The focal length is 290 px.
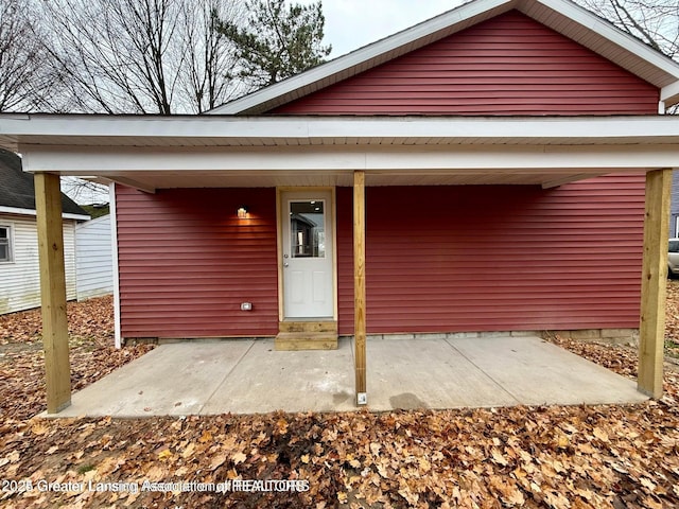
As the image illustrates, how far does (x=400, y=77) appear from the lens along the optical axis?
4.53 meters

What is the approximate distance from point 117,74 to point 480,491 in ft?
47.1

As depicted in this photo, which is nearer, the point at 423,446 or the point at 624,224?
the point at 423,446

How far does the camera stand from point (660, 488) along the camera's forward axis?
6.22 ft

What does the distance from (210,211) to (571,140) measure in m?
4.55

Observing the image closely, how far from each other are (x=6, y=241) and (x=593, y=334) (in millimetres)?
12148

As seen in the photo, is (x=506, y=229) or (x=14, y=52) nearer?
(x=506, y=229)

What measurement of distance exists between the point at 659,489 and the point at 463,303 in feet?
9.42

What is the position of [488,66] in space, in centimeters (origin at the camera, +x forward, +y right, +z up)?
(451, 228, 288)

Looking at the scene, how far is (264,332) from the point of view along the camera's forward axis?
4.67 meters

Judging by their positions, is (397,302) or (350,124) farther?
(397,302)

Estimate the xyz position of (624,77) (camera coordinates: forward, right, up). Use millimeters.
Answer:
(4504, 4354, 2700)

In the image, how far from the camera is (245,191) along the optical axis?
4.59 meters

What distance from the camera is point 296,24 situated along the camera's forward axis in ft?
34.9

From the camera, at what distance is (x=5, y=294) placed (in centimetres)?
675

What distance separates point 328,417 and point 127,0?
13916 mm

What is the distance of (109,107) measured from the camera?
1045cm

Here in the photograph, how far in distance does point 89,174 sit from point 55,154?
0.28m

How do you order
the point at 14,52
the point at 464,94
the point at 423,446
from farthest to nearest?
the point at 14,52
the point at 464,94
the point at 423,446

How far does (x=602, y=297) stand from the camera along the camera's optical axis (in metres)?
4.66

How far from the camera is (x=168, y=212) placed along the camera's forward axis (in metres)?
4.57

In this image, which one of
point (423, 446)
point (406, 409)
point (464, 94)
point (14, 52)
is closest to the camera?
point (423, 446)

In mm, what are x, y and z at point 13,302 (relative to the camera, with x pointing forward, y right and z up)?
(6898, -7638, -1130)
